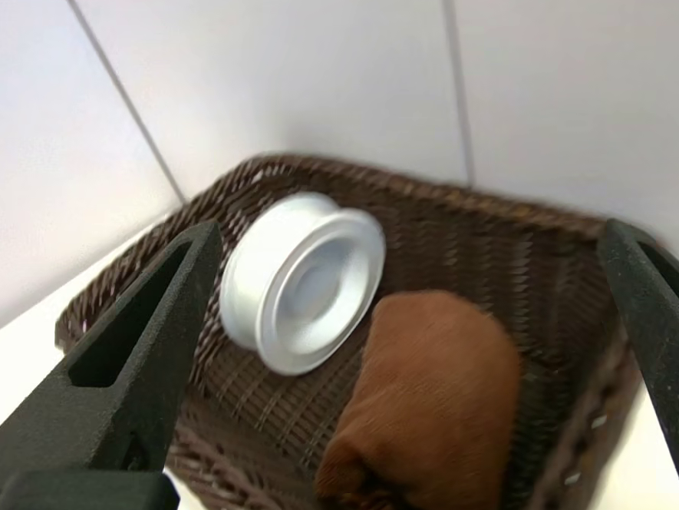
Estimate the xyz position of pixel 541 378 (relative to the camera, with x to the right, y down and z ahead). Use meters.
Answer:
(0.116, 0.071, 0.279)

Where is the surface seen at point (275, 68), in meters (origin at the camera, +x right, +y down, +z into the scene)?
(-0.043, -0.126, 0.340)

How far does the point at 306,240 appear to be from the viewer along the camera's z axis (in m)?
0.284

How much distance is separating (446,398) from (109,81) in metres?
0.477

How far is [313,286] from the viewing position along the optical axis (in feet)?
1.019

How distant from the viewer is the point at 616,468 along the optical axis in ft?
0.806

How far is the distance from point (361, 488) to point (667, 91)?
199 millimetres

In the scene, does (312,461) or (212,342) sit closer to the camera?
(312,461)

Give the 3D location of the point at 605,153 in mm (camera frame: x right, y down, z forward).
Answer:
(119, -45, 215)

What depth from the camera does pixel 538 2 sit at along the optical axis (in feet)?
0.647

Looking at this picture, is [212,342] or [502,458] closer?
[502,458]

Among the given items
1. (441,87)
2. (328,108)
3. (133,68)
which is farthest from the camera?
(133,68)

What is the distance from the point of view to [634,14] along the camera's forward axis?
17.6 cm

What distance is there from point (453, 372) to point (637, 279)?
0.447 ft

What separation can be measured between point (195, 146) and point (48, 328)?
21.9cm

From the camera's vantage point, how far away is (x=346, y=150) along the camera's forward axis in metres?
0.340

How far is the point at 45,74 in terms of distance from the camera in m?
0.478

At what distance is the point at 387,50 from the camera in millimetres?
265

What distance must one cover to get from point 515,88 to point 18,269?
50.8 centimetres

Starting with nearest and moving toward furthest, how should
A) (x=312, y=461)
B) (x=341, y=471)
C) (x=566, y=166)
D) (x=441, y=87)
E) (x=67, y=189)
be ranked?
(x=341, y=471)
(x=566, y=166)
(x=441, y=87)
(x=312, y=461)
(x=67, y=189)

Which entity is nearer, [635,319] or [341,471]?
[635,319]

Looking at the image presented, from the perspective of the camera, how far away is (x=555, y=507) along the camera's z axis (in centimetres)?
14.7

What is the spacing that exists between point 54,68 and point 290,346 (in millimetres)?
377
